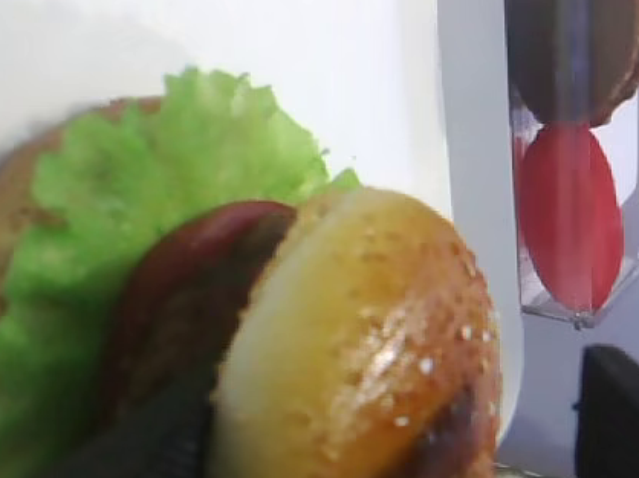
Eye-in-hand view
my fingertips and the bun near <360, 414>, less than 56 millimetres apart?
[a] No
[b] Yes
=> b
